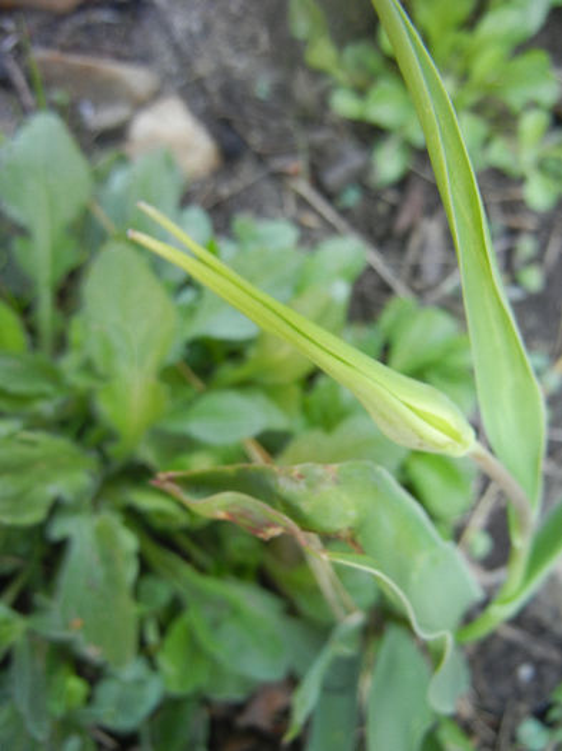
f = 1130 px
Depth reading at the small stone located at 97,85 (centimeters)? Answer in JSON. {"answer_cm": 41.3}
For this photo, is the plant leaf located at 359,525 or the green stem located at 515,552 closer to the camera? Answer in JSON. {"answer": "plant leaf"}
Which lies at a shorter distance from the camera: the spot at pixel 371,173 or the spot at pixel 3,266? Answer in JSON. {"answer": "spot at pixel 3,266"}
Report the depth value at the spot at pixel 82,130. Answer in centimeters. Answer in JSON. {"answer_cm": 40.8}
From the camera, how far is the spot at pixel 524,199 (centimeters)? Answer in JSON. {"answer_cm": 44.1}
